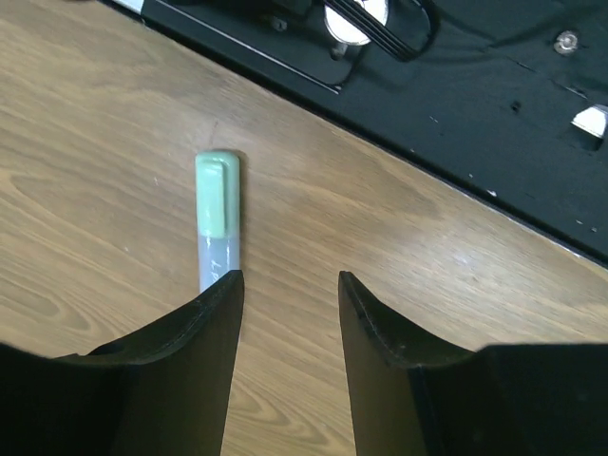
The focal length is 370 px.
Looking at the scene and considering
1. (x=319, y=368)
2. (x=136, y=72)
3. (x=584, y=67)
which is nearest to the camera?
(x=584, y=67)

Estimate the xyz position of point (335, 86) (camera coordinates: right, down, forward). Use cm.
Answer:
(1.5, -7.5, 19.1)

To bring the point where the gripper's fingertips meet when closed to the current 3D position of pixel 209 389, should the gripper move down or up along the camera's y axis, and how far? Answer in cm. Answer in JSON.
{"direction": "down", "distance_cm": 2.3}

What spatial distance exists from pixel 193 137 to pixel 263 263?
0.082 m

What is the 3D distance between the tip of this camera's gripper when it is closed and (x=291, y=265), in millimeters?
71

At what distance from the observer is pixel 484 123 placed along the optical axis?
18.7 centimetres

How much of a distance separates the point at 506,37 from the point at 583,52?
36mm

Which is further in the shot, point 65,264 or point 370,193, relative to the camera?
point 65,264

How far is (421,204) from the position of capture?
0.661 ft

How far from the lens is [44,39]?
0.200 metres

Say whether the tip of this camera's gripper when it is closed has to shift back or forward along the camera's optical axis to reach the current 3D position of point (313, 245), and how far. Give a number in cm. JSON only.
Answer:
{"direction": "forward", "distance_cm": 6.6}

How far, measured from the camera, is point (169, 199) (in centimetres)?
21.7

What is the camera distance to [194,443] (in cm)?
8.6

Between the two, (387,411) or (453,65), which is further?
(453,65)

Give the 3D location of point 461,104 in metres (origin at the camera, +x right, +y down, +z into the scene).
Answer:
(0.078, -0.064, 0.185)

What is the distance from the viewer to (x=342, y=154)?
0.199 meters

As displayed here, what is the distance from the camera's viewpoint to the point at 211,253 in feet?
0.680

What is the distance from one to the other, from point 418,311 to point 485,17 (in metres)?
0.155

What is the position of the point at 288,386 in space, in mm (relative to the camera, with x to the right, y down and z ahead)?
(-12, 101, 244)

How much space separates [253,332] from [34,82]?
0.193 m

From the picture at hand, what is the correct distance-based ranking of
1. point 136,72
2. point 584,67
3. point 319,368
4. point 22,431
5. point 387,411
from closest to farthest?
point 22,431
point 387,411
point 584,67
point 136,72
point 319,368

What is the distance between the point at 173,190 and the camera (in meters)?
0.216

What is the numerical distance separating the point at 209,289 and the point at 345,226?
0.347 feet

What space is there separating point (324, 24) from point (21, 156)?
193mm

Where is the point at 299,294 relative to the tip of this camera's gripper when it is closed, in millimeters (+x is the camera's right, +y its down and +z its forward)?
(2, 18, 76)

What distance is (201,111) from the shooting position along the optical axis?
7.93 inches
